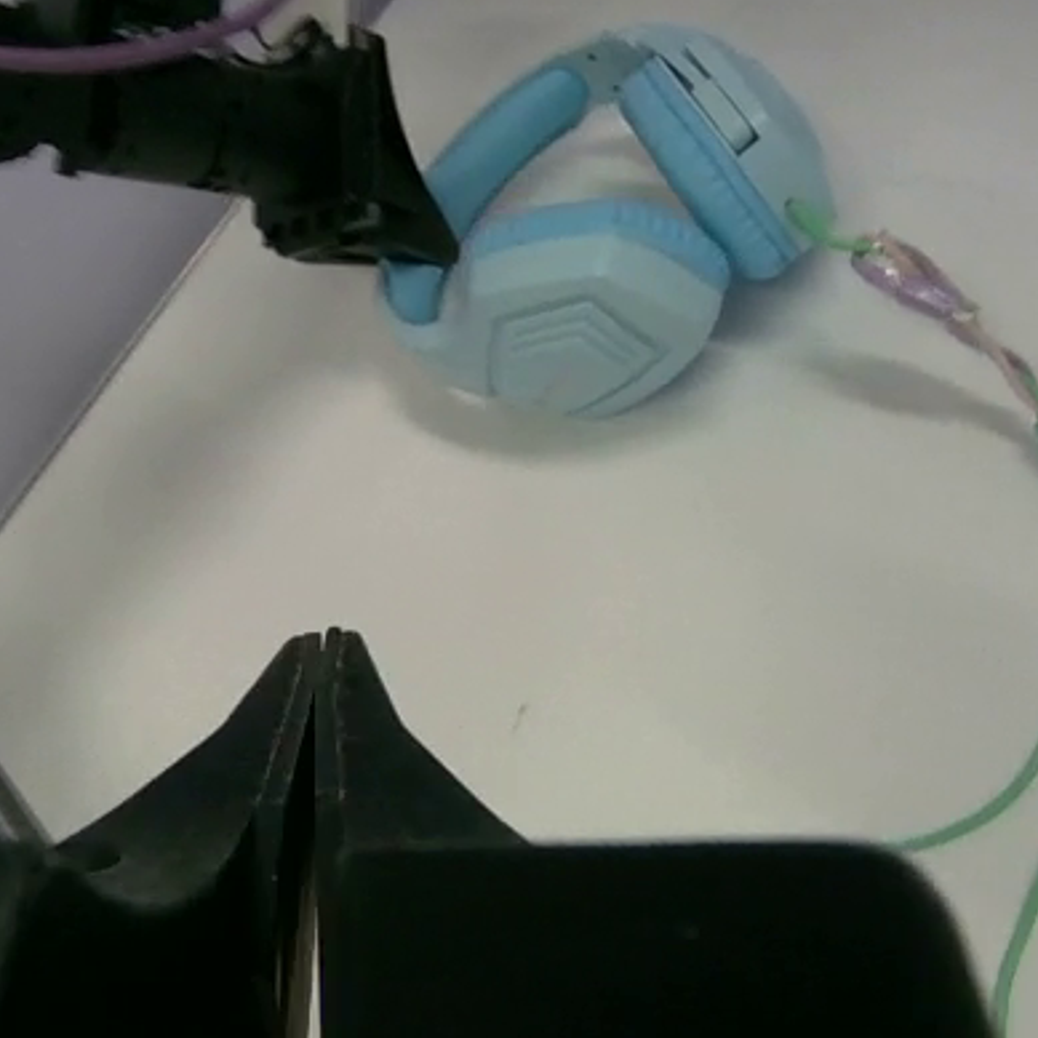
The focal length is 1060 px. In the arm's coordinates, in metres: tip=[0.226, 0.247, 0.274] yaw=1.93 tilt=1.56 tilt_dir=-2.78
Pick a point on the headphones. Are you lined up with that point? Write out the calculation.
Headphones: pixel (575, 310)
Where the gripper would land, going straight down: (816, 1023)
Gap right in the picture ≈ -0.002 m
Gap up in the picture ≈ 0.236 m
Picture right, in the arm's axes = (cos(yaw), sin(yaw)) = (cos(1.93), sin(1.93)) = (-0.352, 0.936)
Picture up, in the arm's axes = (-sin(yaw), cos(yaw)) = (-0.936, -0.352)
Move = gap right · picture right + gap up · picture up = -0.002 · (-0.352, 0.936) + 0.236 · (-0.936, -0.352) = (-0.220, -0.085) m
Goal = tip + move = (0.226, 0.247) + (-0.220, -0.085) = (0.006, 0.162) m
Length of the move = √((-0.220)² + (-0.085)²) = 0.236 m
Lined up (within 0.02 m)? 0.236 ≥ 0.02, so no
